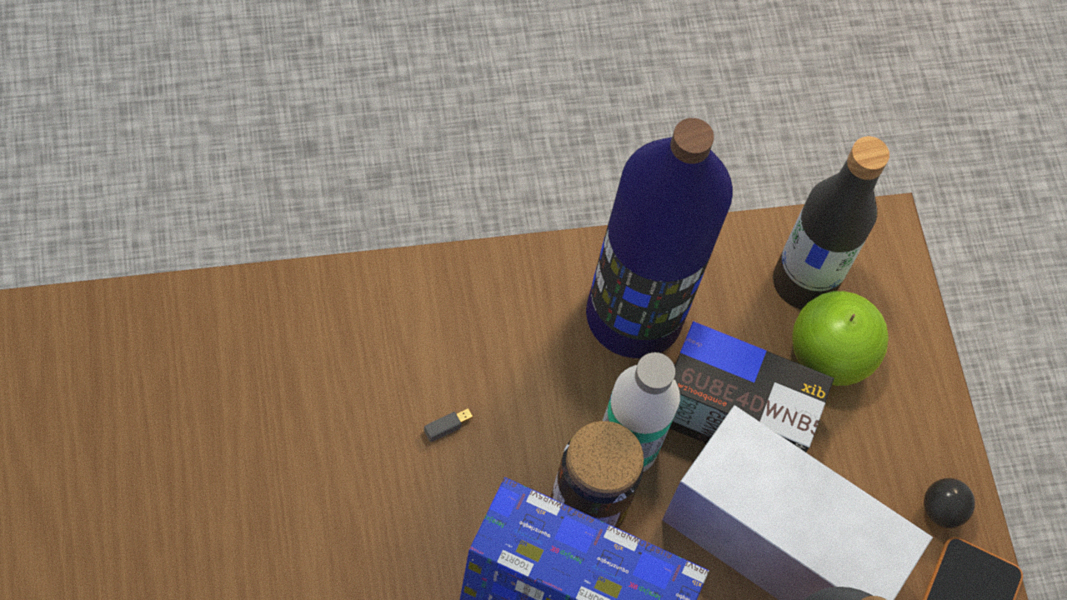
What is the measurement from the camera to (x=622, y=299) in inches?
58.47

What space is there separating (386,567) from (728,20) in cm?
124.0

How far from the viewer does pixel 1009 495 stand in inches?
87.11

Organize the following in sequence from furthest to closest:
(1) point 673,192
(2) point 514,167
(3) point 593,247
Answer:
(2) point 514,167, (3) point 593,247, (1) point 673,192

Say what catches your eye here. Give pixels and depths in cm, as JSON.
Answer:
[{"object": "ball", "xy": [949, 502], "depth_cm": 149.9}, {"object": "box", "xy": [789, 517], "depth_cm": 142.0}]

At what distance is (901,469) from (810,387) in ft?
0.421

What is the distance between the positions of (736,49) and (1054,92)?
1.463 feet

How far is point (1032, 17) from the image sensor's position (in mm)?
2528

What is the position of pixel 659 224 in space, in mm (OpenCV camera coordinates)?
(96, -57, 1361)

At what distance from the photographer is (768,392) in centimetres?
148.9

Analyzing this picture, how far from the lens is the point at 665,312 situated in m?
1.493

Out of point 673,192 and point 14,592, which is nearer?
point 673,192

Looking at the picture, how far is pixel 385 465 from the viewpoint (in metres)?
1.512

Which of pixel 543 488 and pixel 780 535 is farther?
pixel 543 488

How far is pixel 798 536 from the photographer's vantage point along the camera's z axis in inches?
55.66

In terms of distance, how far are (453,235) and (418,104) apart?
200mm

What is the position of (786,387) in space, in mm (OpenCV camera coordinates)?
(211, 73, 1493)

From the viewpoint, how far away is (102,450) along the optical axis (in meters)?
1.495
